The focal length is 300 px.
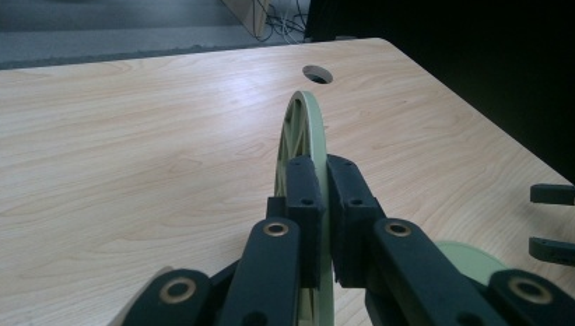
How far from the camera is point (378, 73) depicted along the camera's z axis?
1.745 feet

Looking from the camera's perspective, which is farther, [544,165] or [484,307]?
[544,165]

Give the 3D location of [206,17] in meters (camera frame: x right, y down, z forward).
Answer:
(-0.450, -0.807, 1.668)

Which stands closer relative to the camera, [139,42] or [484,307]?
[484,307]

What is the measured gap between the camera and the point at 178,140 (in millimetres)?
313

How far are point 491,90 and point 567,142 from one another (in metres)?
0.224

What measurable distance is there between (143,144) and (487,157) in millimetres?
466

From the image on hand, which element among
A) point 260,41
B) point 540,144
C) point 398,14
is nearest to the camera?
point 540,144

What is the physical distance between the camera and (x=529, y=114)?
0.784m

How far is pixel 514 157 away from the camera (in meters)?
0.470

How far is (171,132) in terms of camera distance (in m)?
0.317

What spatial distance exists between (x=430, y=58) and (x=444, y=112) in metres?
0.635

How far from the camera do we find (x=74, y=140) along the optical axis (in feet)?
0.918

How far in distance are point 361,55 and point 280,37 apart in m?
1.303

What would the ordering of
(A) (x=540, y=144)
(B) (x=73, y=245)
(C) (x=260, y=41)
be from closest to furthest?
(B) (x=73, y=245), (A) (x=540, y=144), (C) (x=260, y=41)

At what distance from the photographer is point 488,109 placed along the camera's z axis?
2.866 feet

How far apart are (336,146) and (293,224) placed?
1.000ft

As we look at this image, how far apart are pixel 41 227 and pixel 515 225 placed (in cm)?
48.5

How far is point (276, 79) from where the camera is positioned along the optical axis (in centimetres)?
43.3

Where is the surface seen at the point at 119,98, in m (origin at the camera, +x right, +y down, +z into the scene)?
(-0.184, -0.070, 0.328)

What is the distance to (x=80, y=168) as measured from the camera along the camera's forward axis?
0.262 metres

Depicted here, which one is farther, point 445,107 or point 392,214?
point 445,107

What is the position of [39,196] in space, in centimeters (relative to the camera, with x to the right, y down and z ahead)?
(-19.7, 2.7, 23.8)
